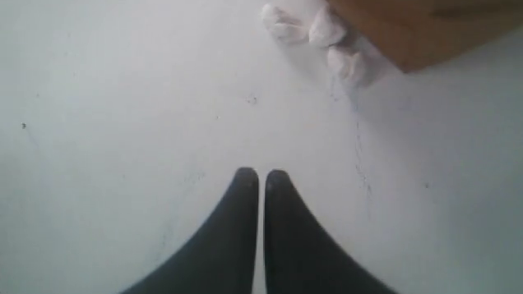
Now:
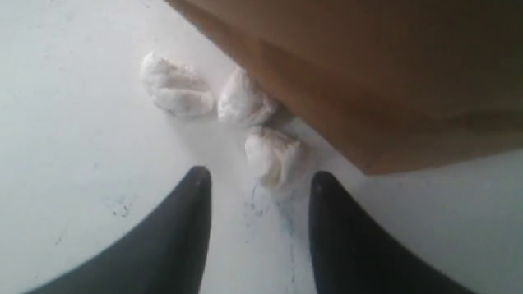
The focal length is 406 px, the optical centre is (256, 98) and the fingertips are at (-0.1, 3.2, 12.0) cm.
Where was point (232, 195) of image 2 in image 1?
[318, 90]
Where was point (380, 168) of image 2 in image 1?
[411, 66]
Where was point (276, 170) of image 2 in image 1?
[347, 68]
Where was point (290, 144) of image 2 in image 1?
[356, 52]
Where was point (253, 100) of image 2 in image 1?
[332, 28]
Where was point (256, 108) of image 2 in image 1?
[333, 33]
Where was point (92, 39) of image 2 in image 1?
out of view
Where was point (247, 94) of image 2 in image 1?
[327, 24]
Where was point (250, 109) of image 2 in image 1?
[330, 34]
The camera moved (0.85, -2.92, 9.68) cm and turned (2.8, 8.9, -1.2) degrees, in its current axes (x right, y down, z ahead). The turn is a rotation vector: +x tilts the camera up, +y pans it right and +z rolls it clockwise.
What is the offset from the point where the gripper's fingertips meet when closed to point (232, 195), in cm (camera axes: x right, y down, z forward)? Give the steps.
Same point in image 1: (318, 90)
Lens distortion: small
With the camera's turn undone = (318, 90) rotated by (-2.8, -8.9, 1.2) degrees = (254, 110)
Parallax in y = 110 - 195 = -85 px
Pixels from centre = 110 - 98 = 12 px
Depth = (focal length × move down - pixels from centre × move ahead) / parallax = (406 × (-2.92) - 12 × 9.68) / (-85) = (-1185.52 - 116.16) / (-85) = -1301.68 / (-85) = 15.3 cm
Right of the camera = (x - centre x) × depth / focal length = (232 - 256) × 15.3 / 406 = -0.9 cm
Down from the camera = (y - centre y) × depth / focal length = (195 - 98) × 15.3 / 406 = 3.7 cm
Offset = (right, down, depth) - fingertips = (-0.9, 3.7, 15.3) - (-0.1, 3.2, 12.0) = (-0.8, 0.5, 3.3) cm
Between the fingers? no
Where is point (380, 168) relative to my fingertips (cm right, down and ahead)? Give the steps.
Same point in image 1: (411, 66)
Lens distortion: small
With the camera's turn undone = (411, 66) rotated by (-2.8, -8.9, 1.2) degrees = (342, 89)
Parallax in y = 89 - 168 = -79 px
Pixels from centre = 89 - 98 = -9 px
Depth = (focal length × move down - pixels from centre × move ahead) / parallax = (406 × (-2.92) - (-9) × 9.68) / (-79) = (-1185.52 - (-87.12)) / (-79) = -1098.4 / (-79) = 13.9 cm
Right of the camera = (x - centre x) × depth / focal length = (380 - 256) × 13.9 / 406 = 4.2 cm
Down from the camera = (y - centre y) × depth / focal length = (168 - 98) × 13.9 / 406 = 2.4 cm
Offset = (right, down, depth) - fingertips = (4.2, 2.4, 13.9) - (-0.1, 3.2, 12.0) = (4.3, -0.8, 1.9) cm
Between the fingers? no
